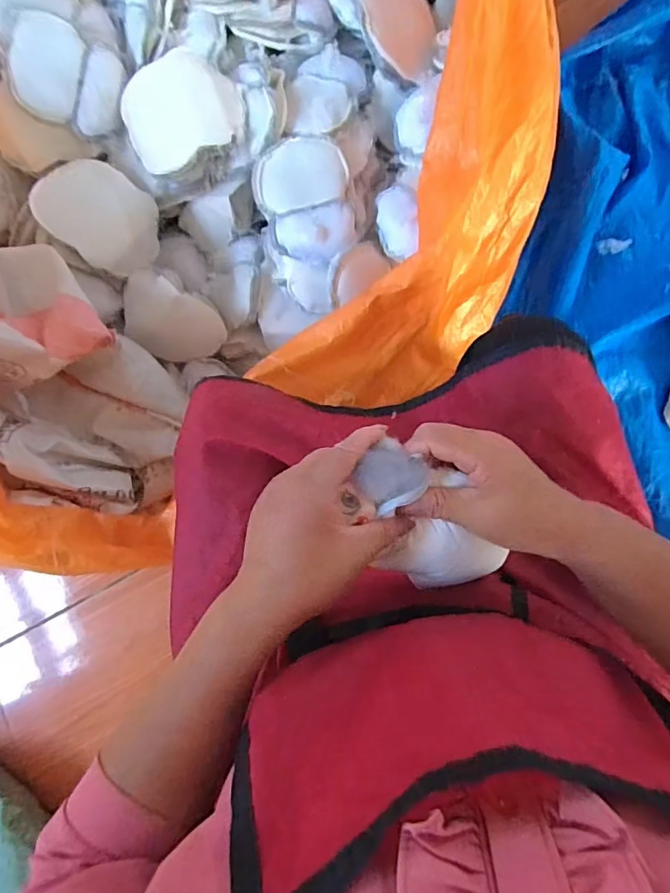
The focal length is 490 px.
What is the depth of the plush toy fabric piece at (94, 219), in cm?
76.0
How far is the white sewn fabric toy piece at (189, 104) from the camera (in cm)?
71.9
